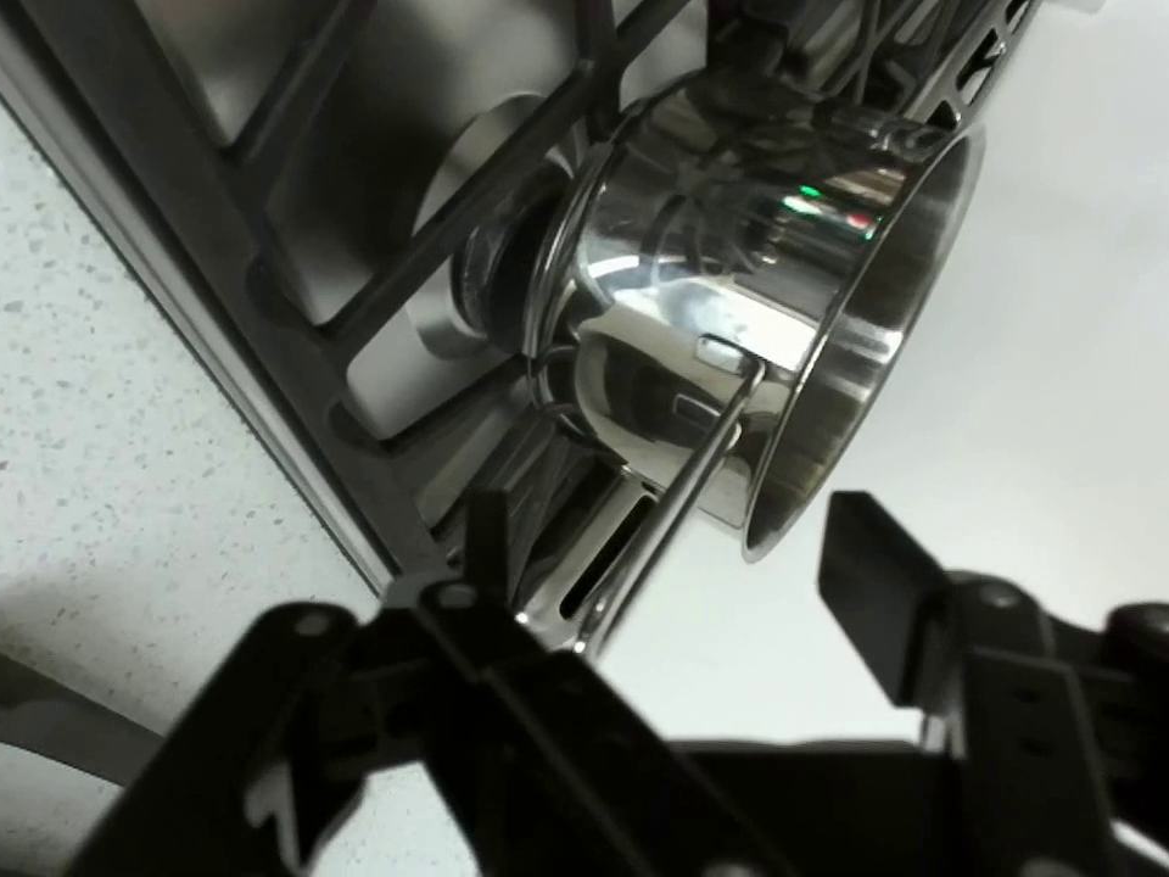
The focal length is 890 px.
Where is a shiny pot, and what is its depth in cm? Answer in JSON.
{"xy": [756, 223], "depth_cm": 28.9}
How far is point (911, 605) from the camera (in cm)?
13.1
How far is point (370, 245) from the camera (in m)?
0.354
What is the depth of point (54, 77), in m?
0.180
